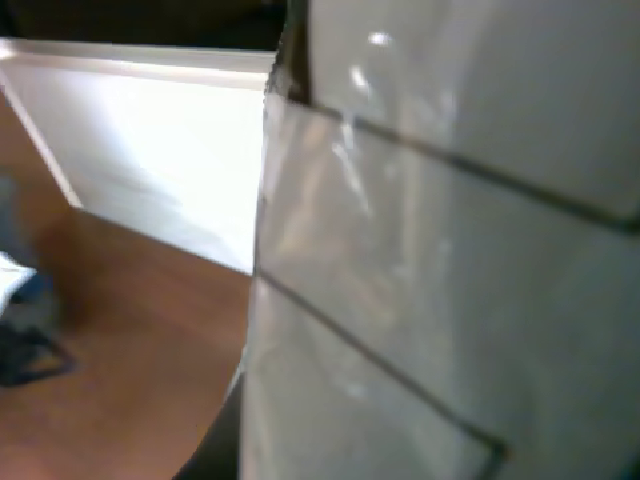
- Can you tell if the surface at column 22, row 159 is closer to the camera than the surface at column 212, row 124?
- no
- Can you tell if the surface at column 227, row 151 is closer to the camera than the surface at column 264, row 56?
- no
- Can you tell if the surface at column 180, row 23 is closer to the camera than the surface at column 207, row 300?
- yes
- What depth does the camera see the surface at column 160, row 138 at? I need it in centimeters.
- approx. 68.6 cm
